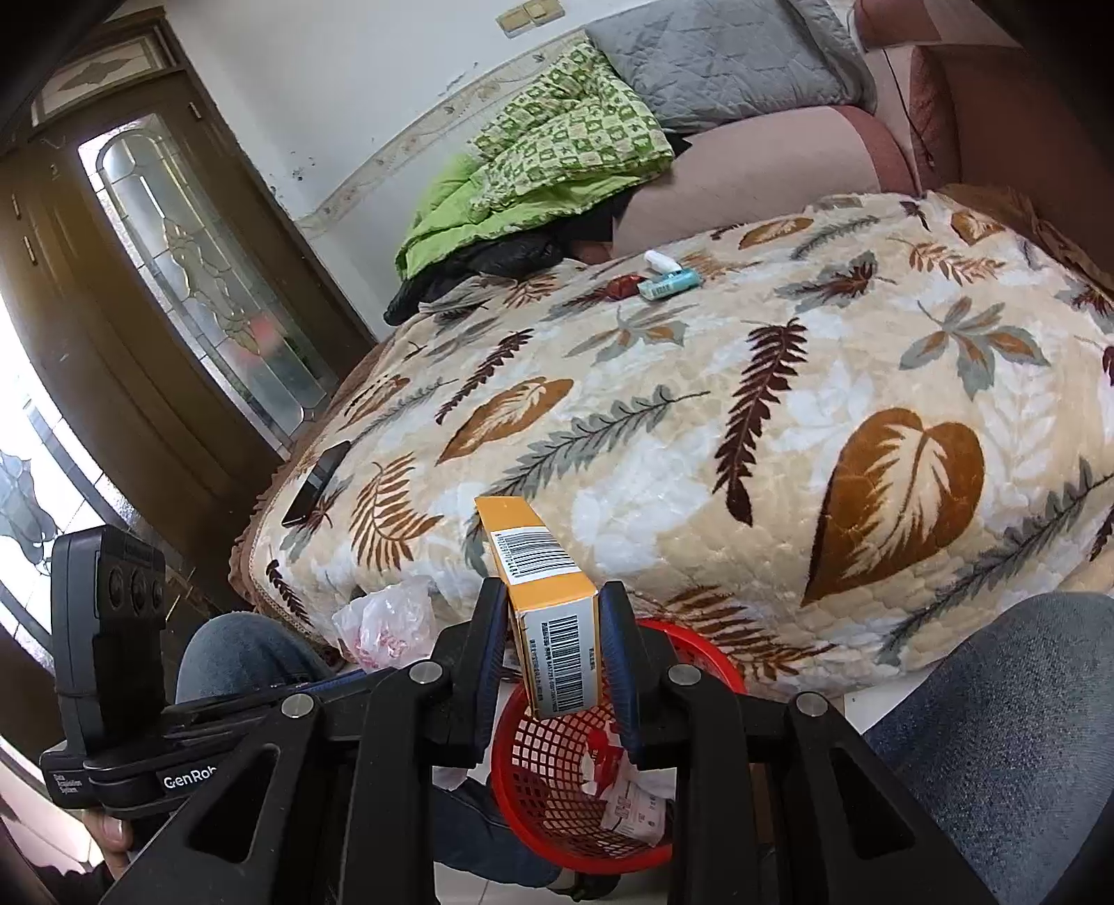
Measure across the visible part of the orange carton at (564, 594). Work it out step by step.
Actual size: about 2.4 cm
Edges: (511, 609), (595, 586)
Size in the image = sqrt((595 - 511)^2 + (609 - 586)^2) = 87 px
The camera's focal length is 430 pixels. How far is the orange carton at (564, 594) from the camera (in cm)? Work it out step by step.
Depth = focal length * actual size / size in the image = 430 * 2.4 / 87 = 11.9 cm
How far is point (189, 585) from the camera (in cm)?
79.7
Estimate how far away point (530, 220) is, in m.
0.78
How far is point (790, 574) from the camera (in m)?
0.24
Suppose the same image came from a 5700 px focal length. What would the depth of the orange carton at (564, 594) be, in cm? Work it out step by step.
Depth = focal length * actual size / size in the image = 5700 * 2.4 / 87 = 157.2 cm
